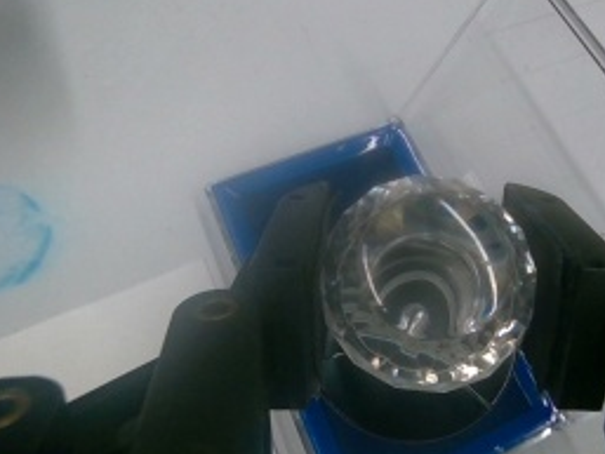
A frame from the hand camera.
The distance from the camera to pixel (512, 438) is 17 cm.
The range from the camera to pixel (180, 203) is 22 cm.
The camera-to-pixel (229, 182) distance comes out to 21 cm.
